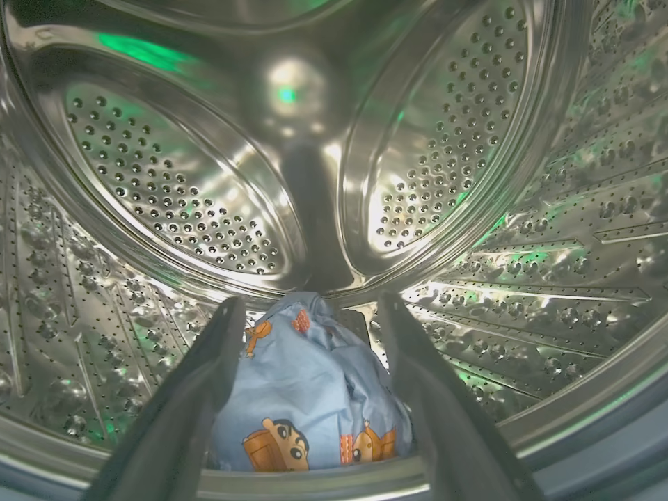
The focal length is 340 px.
Query: What depth does the camera see the spot at (591,467) at?
Result: approximately 13.1 centimetres
Query: How far apart are the spot at (665,435) and the spot at (575,463) in real space, point to point?
Result: approximately 3.6 centimetres
Query: 5 centimetres: is the spot at (665,435) farther than that from the camera? Reply YES or NO.
Result: YES
Query: The spot at (566,422) is how far from the camera?
Result: approximately 14.3 centimetres
Query: Range to the spot at (575,463)?
Result: approximately 13.5 centimetres
Query: What's the length of the vector from the spot at (566,422) to the spot at (591,467)?
Result: approximately 1.7 centimetres
